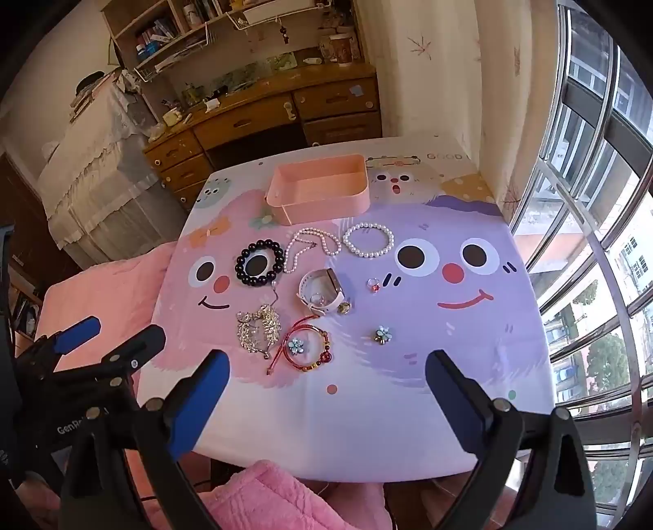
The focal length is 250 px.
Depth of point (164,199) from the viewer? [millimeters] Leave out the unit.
1185

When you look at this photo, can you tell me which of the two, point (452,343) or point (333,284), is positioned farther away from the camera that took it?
point (333,284)

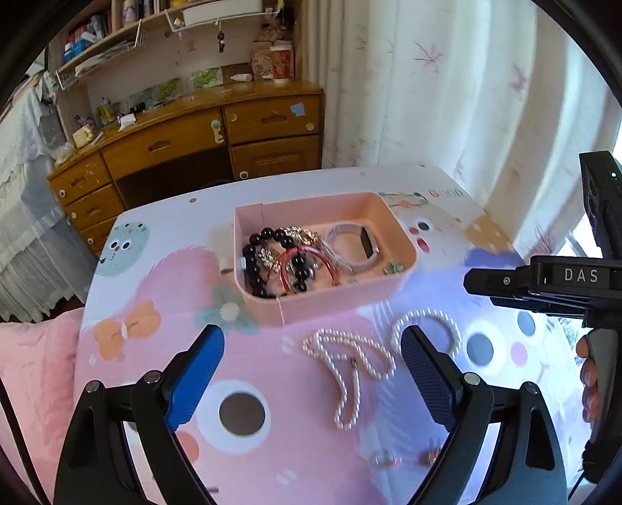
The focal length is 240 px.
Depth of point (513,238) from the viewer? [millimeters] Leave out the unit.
287

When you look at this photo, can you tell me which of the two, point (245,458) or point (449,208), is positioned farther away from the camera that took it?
point (449,208)

